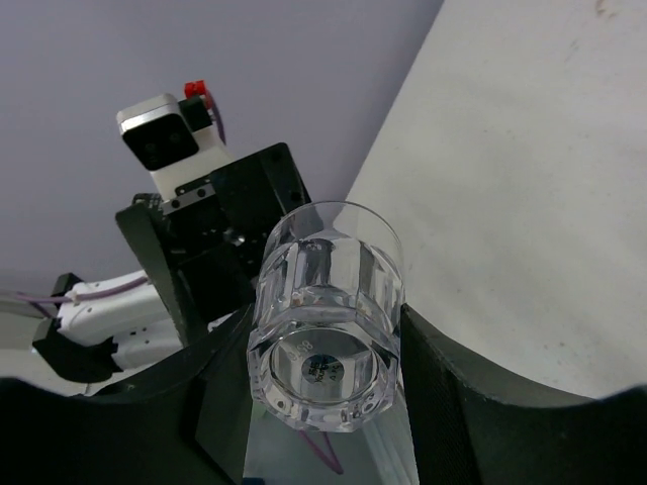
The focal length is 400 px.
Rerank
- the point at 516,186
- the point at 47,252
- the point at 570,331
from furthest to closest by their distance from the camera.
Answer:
the point at 47,252, the point at 516,186, the point at 570,331

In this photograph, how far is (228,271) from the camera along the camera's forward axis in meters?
0.288

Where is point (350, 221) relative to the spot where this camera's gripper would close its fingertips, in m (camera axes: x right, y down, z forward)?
(0.008, -0.028, 0.001)

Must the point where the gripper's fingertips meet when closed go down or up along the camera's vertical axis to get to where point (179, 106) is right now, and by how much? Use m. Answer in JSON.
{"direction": "up", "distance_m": 0.115}

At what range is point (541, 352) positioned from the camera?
1.171 ft

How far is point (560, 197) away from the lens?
0.374 m

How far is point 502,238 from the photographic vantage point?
423 millimetres

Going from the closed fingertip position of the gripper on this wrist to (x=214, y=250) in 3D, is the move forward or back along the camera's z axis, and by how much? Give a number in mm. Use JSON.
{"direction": "forward", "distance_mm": 134}

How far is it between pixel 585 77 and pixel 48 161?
743 mm

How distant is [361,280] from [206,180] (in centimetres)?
19.3

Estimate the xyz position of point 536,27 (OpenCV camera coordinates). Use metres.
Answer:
(0.232, -0.251, 0.445)

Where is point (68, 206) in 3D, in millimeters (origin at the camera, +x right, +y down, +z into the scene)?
(-453, -73, 677)

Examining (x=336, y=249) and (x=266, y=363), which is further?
(x=336, y=249)

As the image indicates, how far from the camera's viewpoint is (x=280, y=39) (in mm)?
626

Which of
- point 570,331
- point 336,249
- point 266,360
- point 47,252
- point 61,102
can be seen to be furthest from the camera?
point 47,252

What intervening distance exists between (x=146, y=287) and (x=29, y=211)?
0.388m

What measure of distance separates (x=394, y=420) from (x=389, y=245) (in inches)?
16.36

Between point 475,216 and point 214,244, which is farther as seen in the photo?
point 475,216

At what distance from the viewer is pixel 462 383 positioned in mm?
74

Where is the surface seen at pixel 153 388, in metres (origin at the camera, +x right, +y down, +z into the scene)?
(-0.031, 0.024, 0.069)

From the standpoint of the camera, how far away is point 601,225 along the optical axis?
33.5cm

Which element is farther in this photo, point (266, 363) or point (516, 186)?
point (516, 186)

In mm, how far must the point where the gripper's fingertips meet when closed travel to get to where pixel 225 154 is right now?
189

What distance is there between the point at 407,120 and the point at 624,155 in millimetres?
357

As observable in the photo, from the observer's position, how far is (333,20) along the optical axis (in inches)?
24.83

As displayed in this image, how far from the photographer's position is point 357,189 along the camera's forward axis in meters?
0.739

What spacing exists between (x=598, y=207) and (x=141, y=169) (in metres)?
0.659
